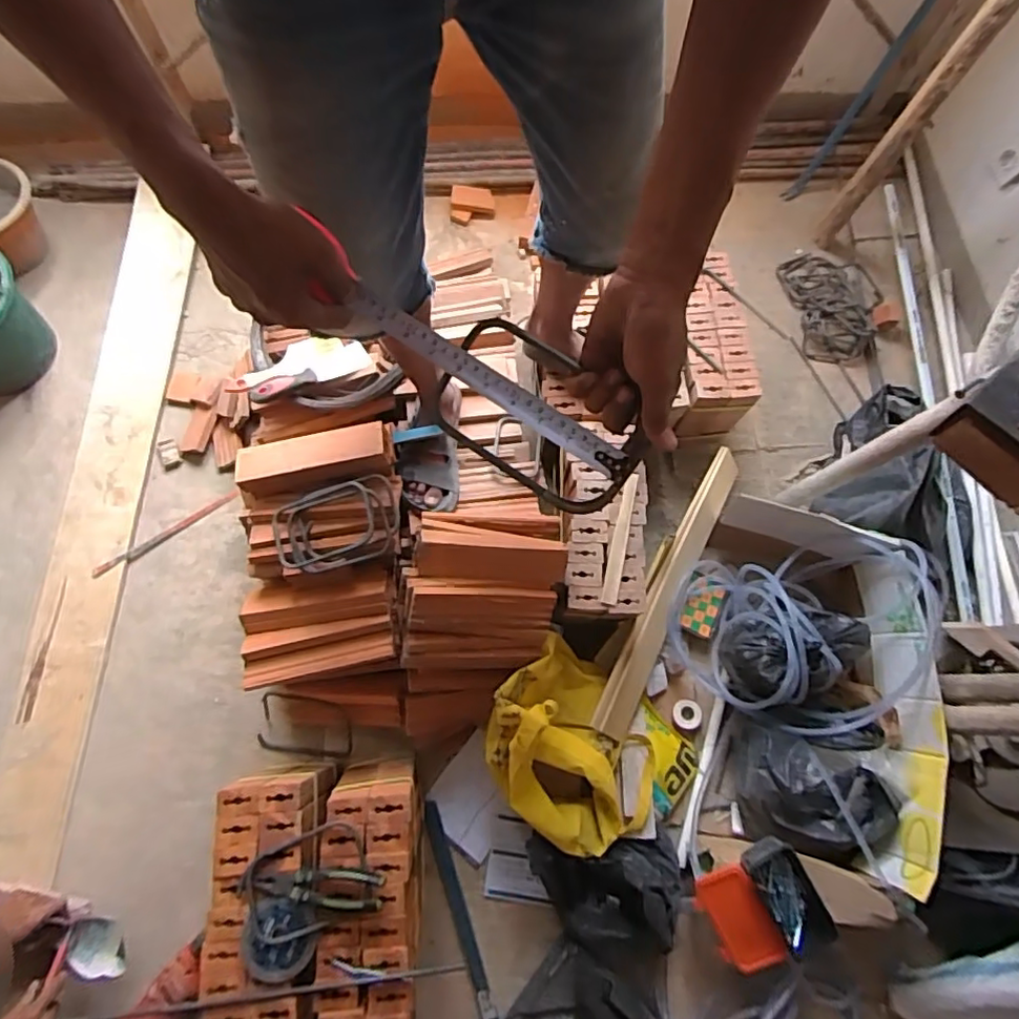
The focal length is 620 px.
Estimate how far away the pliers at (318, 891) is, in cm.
87.0
